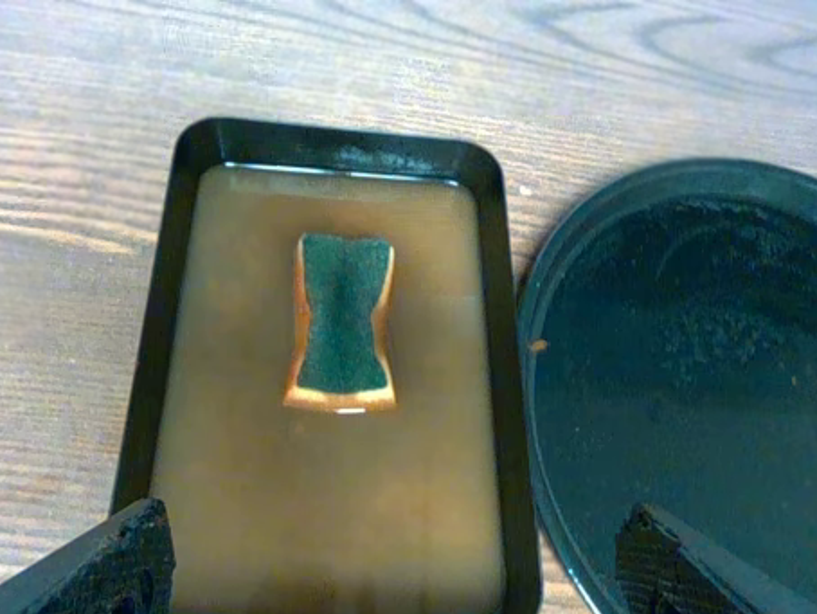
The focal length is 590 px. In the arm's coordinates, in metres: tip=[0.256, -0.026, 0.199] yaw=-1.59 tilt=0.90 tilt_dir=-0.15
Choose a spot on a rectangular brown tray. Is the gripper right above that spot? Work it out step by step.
Rectangular brown tray: at (339, 523)
Spot straight below the gripper: (324, 574)
Offset right in the image ≈ 0.006 m
Offset up in the image ≈ 0.024 m
Image right, in the arm's axes = (cos(yaw), sin(yaw)) = (cos(-1.59), sin(-1.59)) = (-0.019, -1.000)
Image up, in the arm's axes = (-sin(yaw), cos(yaw)) = (1.000, -0.019)
Move = offset right × image right + offset up × image up = 0.006 × (-0.019, -1.000) + 0.024 × (1.000, -0.019) = (0.024, -0.006) m
New position = tip + move = (0.256, -0.026) + (0.024, -0.006) = (0.280, -0.032) m
Length of the move = √(0.024² + (-0.006)²) = 0.025 m
Lined up (within 0.02 m)? 0.025 ≥ 0.02, so no
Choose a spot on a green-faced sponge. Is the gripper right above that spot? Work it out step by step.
Green-faced sponge: at (341, 319)
Spot straight below the gripper: (324, 574)
Offset right in the image ≈ 0.000 m
Offset up in the image ≈ 0.120 m
Image right, in the arm's axes = (cos(yaw), sin(yaw)) = (cos(-1.59), sin(-1.59)) = (-0.019, -1.000)
Image up, in the arm's axes = (-sin(yaw), cos(yaw)) = (1.000, -0.019)
Move = offset right × image right + offset up × image up = 0.000 × (-0.019, -1.000) + 0.120 × (1.000, -0.019) = (0.120, -0.002) m
New position = tip + move = (0.256, -0.026) + (0.120, -0.002) = (0.376, -0.028) m
Length of the move = √(0.120² + (-0.002)²) = 0.120 m
Lined up (within 0.02 m)? 0.120 ≥ 0.02, so no
